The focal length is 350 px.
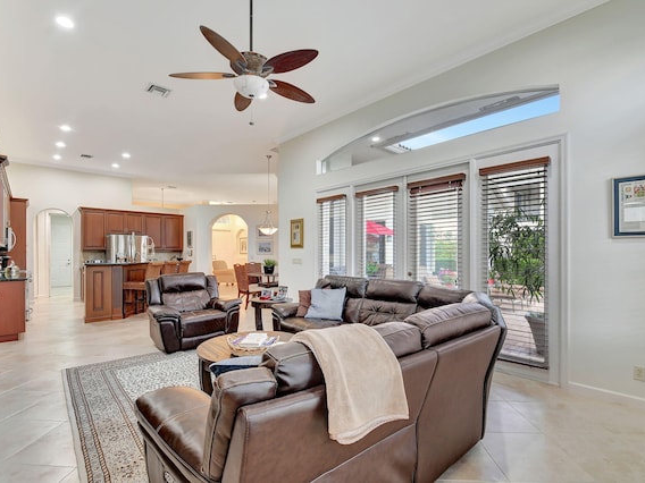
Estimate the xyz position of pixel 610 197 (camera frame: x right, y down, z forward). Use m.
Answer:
(2.36, -0.36, 2.85)

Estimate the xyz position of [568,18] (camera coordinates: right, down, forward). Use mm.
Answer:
(2161, -1961, 3054)

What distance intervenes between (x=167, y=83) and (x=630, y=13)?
4561 mm

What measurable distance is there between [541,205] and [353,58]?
2399 millimetres

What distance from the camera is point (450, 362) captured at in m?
1.69

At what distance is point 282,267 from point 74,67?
13.1 feet

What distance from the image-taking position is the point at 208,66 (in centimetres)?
381

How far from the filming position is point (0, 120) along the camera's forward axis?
5.32 meters

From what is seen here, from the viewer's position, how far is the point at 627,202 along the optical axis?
275 cm

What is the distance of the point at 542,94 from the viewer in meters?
3.32

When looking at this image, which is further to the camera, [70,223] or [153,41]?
[70,223]

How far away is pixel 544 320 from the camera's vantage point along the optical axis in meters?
3.22

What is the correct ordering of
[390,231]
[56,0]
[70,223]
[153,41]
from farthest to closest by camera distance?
[70,223]
[390,231]
[153,41]
[56,0]

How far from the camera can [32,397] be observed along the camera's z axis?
2.96m

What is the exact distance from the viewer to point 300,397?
112cm

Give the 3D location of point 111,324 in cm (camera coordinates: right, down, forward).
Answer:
(-356, 141, 585)

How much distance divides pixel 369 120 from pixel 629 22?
2.70 m

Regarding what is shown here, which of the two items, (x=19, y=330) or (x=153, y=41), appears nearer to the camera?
(x=153, y=41)

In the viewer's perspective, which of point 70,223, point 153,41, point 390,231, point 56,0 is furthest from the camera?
point 70,223

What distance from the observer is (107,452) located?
7.00ft

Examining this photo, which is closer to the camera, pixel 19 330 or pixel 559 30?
pixel 559 30

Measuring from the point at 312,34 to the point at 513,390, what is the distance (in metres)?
3.73

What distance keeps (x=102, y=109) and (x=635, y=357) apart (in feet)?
21.7
